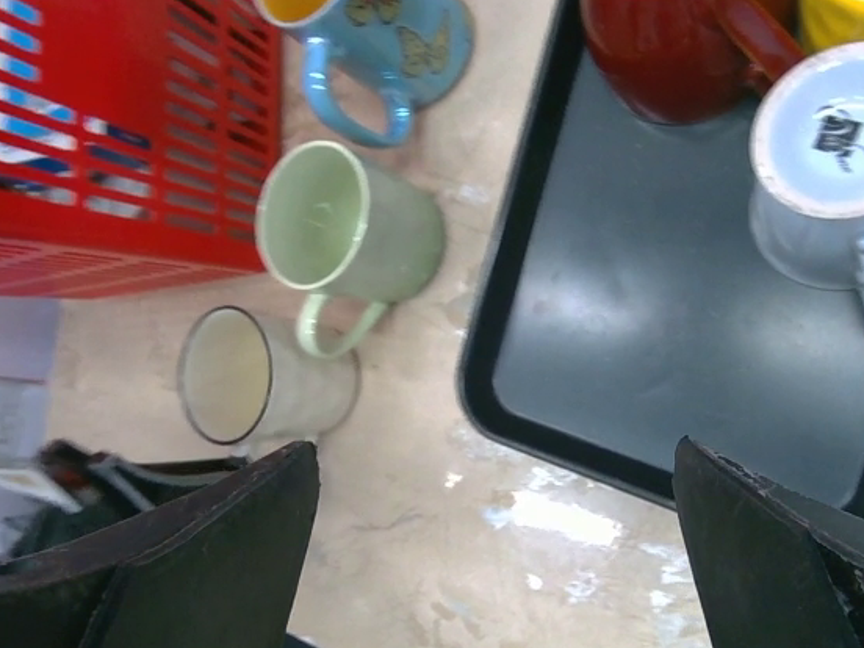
Going 10 centimetres along the direction the fingers point: short of the black tray at 634,327 still?
Yes

Sideways move to line up with the green mug at 342,229, please. Measure in cm. Roughly is fine. Spell it out.
Eleven centimetres to the left

If the hand keeps moving straight where it points, how far until the fingertips are level with the white ceramic mug at 856,129, in cm? Roughly is fine. Spell it out.
Fourteen centimetres

Which direction and how far sideways to align the fingertips with the white ceramic mug at 856,129, in cm? Roughly is fine. Spell it out.
Fourteen centimetres to the right

How far to the side of the end effector does the handle at 321,54 lie, in cm? Roughly is fine. Spell it out.
Ten centimetres to the left

What is the lateral distance, with direction, from the gripper tips to the black tray at 634,327, in cm? Roughly is fine. Spell it out.
Eight centimetres to the right

